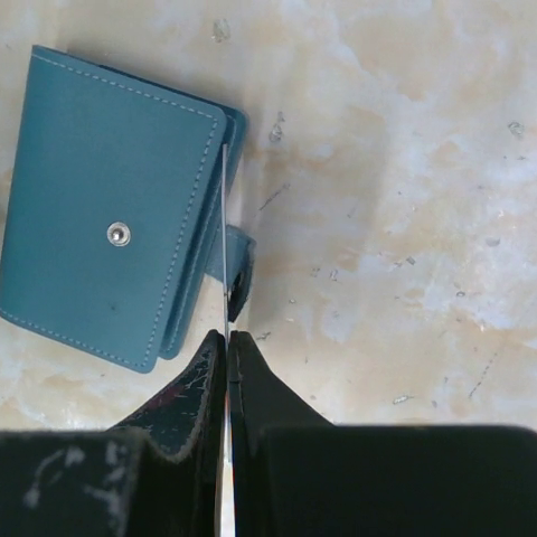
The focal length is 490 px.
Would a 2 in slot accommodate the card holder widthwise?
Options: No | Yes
No
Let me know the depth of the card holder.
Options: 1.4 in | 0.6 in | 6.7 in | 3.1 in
6.7 in
